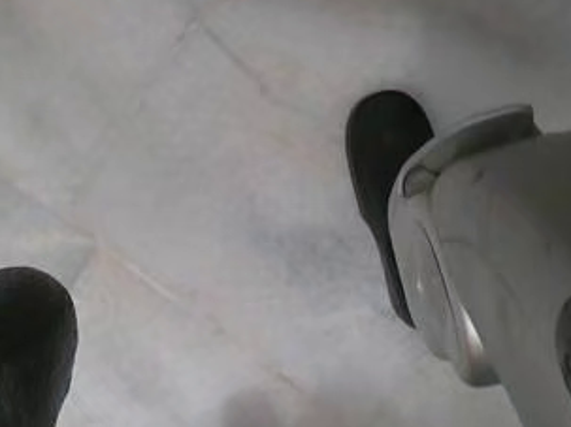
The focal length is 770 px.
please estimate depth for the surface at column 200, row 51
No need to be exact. Roughly 23 in.
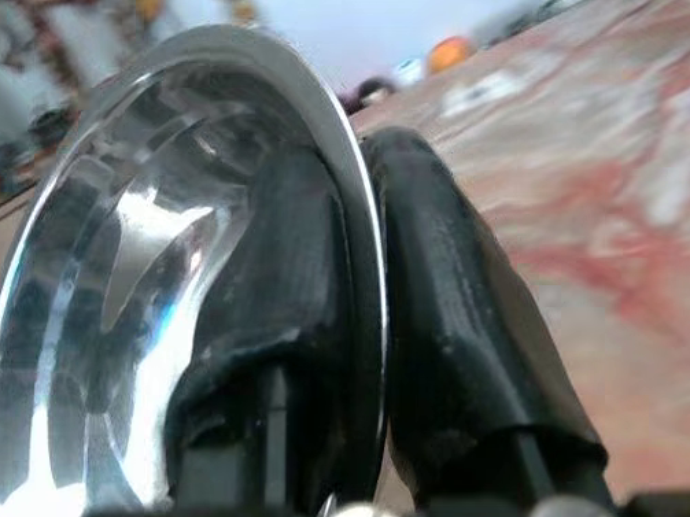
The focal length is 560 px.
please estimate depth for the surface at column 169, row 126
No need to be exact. Roughly 6 in.
